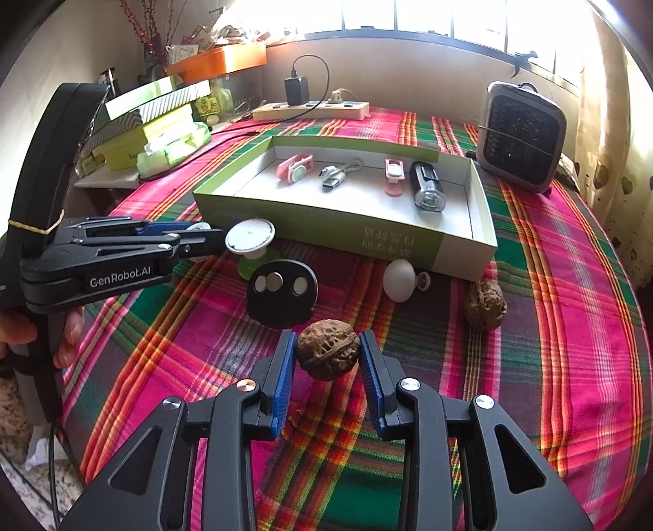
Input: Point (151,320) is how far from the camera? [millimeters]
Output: approximately 155 mm
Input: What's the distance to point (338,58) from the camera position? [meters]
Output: approximately 0.477 m
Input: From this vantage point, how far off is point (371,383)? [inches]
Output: approximately 3.3 in
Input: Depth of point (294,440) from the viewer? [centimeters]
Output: approximately 10.4 cm
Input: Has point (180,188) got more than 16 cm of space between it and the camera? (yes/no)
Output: yes
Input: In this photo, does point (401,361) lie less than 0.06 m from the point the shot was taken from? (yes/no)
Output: no
